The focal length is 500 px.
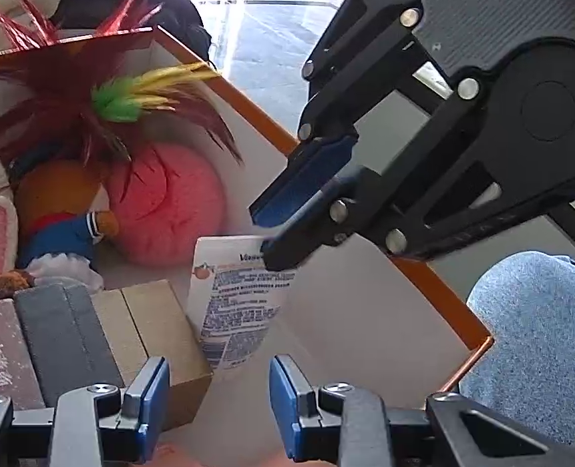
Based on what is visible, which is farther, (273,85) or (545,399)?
(273,85)

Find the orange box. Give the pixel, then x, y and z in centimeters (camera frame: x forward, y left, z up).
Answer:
(354, 315), at (27.2, -3.8, -4.5)

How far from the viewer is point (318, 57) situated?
19.6 cm

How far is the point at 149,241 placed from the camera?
29.3 cm

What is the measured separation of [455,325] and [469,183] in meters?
0.102

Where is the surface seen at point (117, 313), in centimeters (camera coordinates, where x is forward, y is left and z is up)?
(22.4, 8.0, -3.8)

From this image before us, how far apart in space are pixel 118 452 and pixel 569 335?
30.2 cm

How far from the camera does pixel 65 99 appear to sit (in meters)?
0.282

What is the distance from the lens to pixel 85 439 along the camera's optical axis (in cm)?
7.6

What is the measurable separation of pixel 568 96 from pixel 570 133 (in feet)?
0.038

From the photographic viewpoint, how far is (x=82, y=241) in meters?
0.251

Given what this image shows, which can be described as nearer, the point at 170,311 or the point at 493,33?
the point at 493,33

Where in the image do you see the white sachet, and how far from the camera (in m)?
[238, 299], 0.229 m

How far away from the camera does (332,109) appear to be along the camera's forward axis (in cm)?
18.9

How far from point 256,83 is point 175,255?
129.1cm

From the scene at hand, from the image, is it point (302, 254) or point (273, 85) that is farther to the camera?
point (273, 85)

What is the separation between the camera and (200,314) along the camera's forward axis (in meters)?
0.229

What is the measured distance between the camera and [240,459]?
0.806 ft

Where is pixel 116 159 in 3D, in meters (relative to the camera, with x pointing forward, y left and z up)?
(0.284, 0.101, 0.045)
